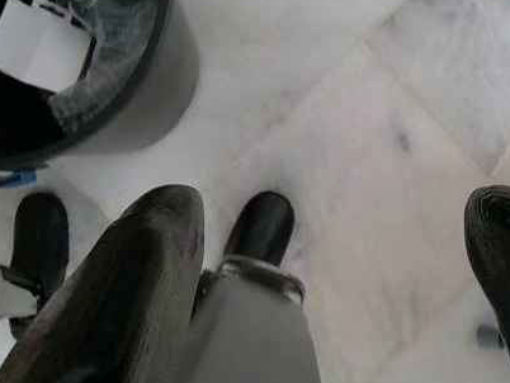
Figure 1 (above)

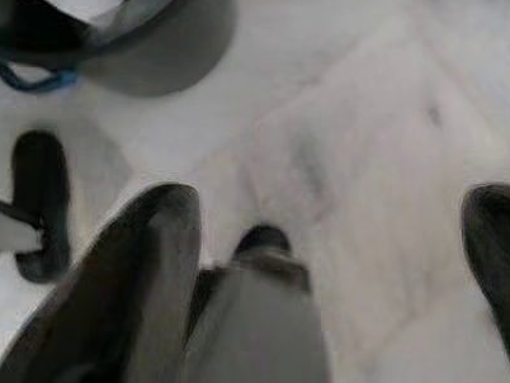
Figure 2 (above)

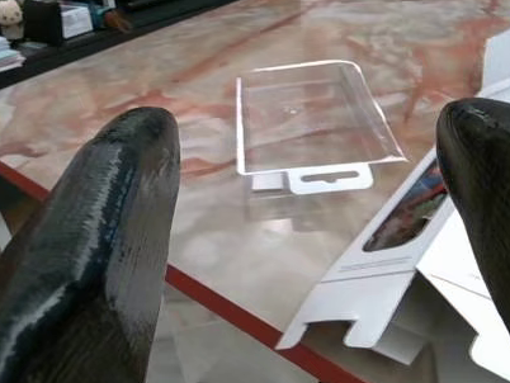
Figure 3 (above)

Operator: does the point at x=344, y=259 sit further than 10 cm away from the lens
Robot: Yes
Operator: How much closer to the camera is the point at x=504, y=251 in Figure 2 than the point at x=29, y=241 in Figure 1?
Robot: 55.5 cm
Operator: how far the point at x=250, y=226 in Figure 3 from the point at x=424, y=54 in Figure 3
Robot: Roughly 30.1 cm
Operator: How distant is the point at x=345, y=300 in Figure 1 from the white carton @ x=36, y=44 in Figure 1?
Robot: Roughly 48.5 cm
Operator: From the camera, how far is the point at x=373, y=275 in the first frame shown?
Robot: Roughly 67.0 cm
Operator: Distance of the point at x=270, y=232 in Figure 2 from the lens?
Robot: Roughly 64.5 cm
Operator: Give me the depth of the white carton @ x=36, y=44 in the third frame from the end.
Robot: Roughly 57.2 cm
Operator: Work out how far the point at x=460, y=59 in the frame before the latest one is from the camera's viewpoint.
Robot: Roughly 64.4 cm
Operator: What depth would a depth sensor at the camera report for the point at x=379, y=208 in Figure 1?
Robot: Roughly 66.5 cm
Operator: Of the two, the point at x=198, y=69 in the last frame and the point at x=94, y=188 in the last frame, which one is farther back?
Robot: The point at x=198, y=69 in the last frame
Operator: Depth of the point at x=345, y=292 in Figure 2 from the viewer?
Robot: Roughly 66.4 cm
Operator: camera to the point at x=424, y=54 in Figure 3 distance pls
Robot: Roughly 49.4 cm
